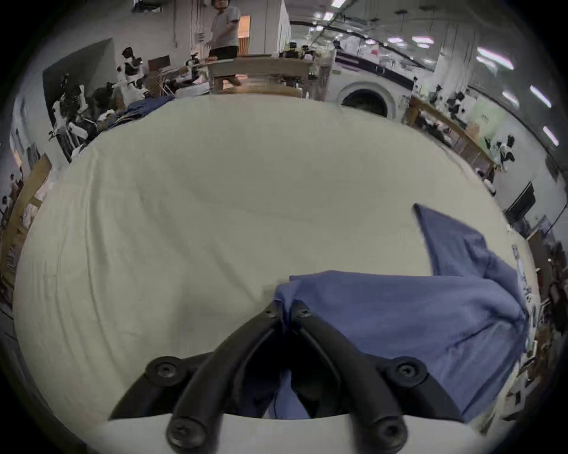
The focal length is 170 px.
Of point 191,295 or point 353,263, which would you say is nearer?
point 191,295

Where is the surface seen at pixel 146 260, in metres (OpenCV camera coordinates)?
(-0.135, 0.033, 0.128)

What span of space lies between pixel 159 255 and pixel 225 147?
0.20 m

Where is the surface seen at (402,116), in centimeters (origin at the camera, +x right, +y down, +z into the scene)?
(85.0, -79.6, 83.8)

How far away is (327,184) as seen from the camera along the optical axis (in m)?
0.21

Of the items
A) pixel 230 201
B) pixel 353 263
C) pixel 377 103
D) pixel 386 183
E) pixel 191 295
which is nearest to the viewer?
pixel 191 295

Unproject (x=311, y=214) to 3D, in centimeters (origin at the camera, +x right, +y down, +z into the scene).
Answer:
(3.0, -1.4, 18.2)

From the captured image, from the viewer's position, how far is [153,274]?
0.12 m

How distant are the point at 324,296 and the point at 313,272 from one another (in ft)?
0.08

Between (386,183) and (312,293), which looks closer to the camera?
(312,293)

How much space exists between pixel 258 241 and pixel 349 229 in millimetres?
98

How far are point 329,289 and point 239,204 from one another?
0.12 meters

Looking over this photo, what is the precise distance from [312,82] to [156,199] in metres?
1.37

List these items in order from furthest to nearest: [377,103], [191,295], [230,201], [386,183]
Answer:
1. [377,103]
2. [386,183]
3. [230,201]
4. [191,295]

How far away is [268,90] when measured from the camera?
43.49 inches

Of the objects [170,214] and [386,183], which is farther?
[386,183]

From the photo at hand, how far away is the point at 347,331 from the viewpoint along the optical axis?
124mm

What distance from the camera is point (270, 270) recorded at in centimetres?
14.2

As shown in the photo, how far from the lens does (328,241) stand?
16.5 cm

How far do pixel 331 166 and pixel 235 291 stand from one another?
21.6 cm

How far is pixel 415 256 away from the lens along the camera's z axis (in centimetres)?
16.3

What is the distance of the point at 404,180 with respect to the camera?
25.6 centimetres

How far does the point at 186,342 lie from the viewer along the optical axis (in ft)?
0.32
